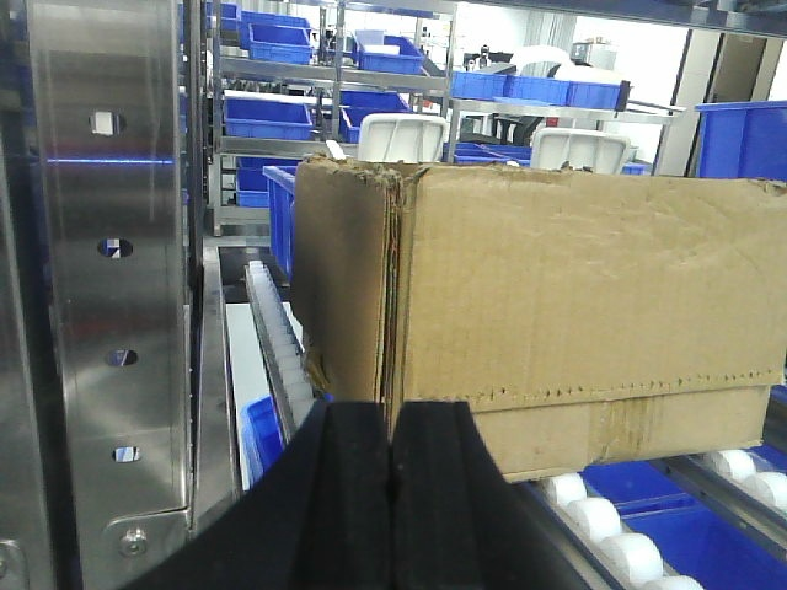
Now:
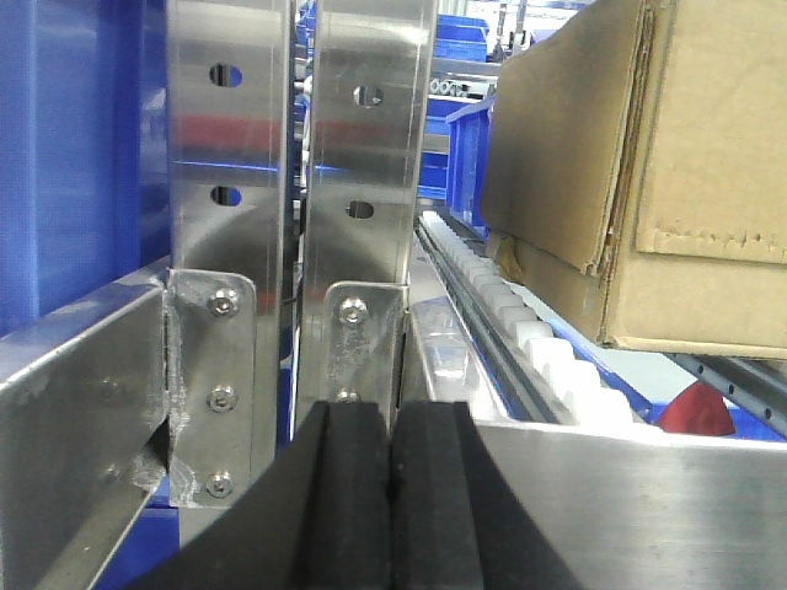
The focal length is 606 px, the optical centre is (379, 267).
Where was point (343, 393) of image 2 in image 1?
out of view
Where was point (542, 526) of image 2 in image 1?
out of view
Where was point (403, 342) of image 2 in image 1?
hidden
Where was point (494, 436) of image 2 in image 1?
out of view
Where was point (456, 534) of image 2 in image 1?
on the gripper
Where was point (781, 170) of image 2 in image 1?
[514, 336]
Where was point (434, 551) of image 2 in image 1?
on the gripper
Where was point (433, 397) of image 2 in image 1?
out of view
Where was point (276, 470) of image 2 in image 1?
on the gripper
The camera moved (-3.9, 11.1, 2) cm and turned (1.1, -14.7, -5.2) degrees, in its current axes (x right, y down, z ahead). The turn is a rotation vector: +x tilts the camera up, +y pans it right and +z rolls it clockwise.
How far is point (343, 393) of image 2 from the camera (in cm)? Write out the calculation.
Same point in image 1: out of view, so can't triangulate
Depth by eye ≈ 29.8 cm
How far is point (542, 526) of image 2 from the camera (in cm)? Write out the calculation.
Same point in image 1: out of view, so can't triangulate
Depth by eye ≈ 15.5 cm
